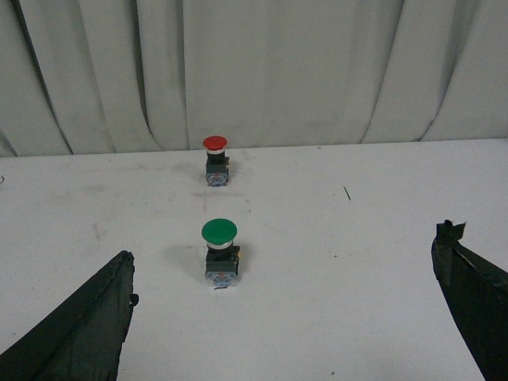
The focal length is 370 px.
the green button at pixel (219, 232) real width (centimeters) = 3.7
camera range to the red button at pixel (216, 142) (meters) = 0.580
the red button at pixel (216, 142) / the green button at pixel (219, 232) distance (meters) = 0.211
